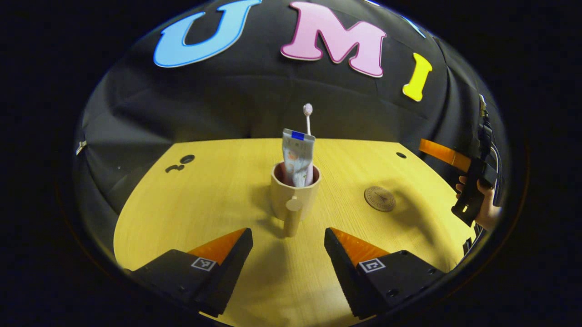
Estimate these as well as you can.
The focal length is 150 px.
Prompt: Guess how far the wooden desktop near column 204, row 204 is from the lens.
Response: It's 256 millimeters away.

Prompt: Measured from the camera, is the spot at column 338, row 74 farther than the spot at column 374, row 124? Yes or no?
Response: No

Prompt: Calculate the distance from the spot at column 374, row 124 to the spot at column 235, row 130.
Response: I'd say 536 millimeters.

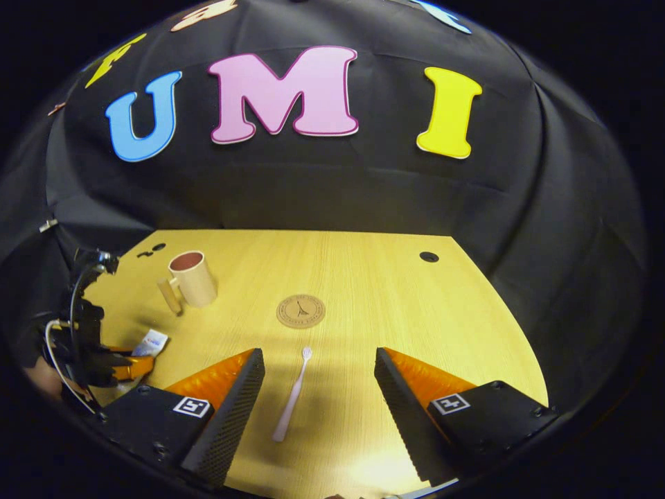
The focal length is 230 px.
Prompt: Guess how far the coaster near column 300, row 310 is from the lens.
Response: It's 389 millimeters away.

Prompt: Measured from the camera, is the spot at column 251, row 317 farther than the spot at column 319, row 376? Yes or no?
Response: Yes

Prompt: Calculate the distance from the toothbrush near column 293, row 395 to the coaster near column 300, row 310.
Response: I'd say 182 millimeters.

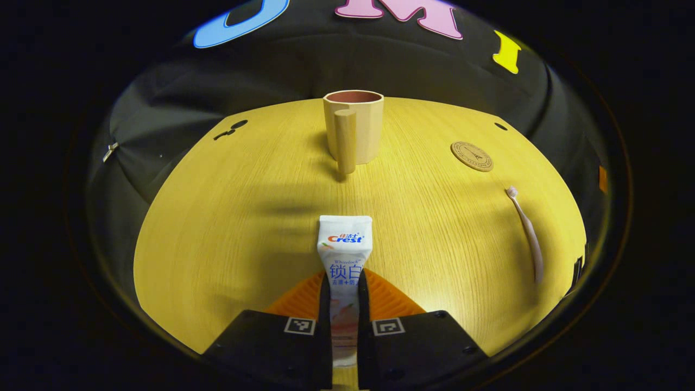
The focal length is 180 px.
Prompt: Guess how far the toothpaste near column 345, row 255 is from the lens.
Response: It's 127 millimeters away.

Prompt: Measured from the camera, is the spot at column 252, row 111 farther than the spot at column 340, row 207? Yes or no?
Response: Yes

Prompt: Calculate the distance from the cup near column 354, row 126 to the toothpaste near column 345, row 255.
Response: I'd say 136 millimeters.

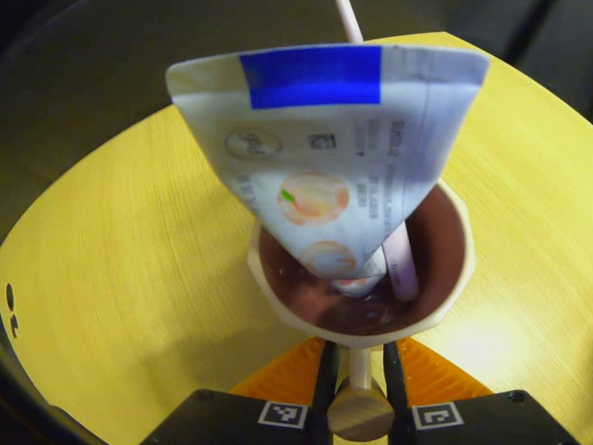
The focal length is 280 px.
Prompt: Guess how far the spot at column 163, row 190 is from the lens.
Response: It's 262 millimeters away.

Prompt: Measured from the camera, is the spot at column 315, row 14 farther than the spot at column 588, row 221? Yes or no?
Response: Yes

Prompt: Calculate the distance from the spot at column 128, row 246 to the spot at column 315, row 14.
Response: I'd say 349 millimeters.

